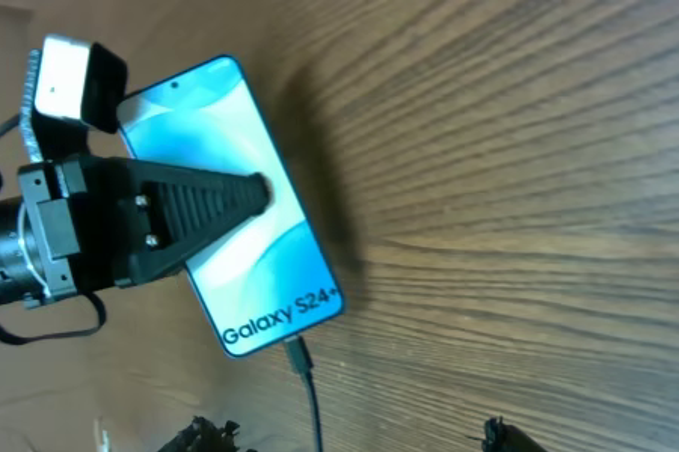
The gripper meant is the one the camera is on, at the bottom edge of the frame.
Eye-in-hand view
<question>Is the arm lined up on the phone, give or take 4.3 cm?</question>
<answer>no</answer>
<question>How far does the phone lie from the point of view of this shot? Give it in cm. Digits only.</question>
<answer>27.3</answer>
